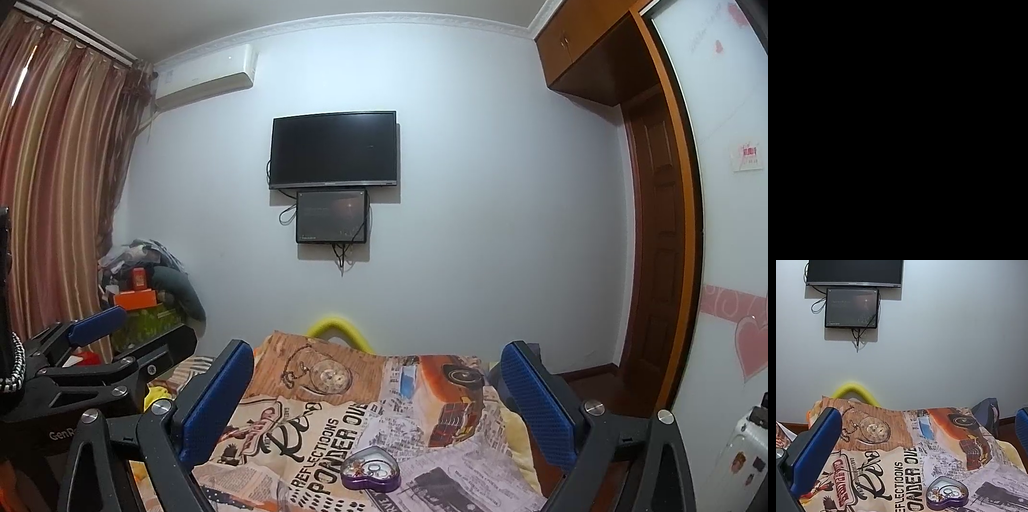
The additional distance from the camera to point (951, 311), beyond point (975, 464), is 3 feet.
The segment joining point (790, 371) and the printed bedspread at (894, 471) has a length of 4 feet.
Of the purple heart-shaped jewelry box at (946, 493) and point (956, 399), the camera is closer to the purple heart-shaped jewelry box at (946, 493).
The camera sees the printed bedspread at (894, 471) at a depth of 2 feet.
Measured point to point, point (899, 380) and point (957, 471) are 4 feet apart.
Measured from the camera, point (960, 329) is 5 feet away.
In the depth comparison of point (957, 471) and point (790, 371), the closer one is point (957, 471).
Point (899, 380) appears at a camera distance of 6 feet.
